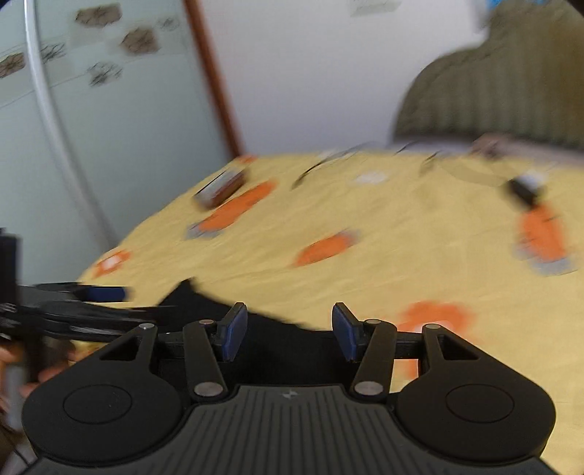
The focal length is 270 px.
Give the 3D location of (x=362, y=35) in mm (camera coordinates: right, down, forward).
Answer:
(253, -768, 741)

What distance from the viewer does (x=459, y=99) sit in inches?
27.53

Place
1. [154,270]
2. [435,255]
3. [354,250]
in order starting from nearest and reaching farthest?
[435,255] → [354,250] → [154,270]

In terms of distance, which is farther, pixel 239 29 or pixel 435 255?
pixel 239 29

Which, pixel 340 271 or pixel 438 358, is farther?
pixel 340 271

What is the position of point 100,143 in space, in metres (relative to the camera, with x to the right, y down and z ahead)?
(-0.639, -0.349, 0.695)

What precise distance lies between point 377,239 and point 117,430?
37.0 centimetres

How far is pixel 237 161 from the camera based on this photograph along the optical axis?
0.881 meters

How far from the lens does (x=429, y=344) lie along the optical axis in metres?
0.078

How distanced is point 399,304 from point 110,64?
3.656 feet

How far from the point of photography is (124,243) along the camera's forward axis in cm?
55.2

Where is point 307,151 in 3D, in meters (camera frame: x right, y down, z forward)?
(0.063, -0.421, 1.146)

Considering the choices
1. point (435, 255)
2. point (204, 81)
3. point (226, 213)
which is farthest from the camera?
point (204, 81)

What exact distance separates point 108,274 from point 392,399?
56.1 cm

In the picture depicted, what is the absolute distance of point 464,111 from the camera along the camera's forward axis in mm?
714

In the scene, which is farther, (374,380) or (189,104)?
(189,104)

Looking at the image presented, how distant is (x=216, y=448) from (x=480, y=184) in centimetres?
55.9

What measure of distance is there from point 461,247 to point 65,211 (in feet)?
3.193

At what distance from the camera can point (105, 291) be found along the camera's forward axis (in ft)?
0.868

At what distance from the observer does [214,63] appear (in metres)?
1.036

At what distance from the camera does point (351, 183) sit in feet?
1.759

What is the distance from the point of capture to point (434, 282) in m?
0.280

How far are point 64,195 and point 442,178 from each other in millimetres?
1003
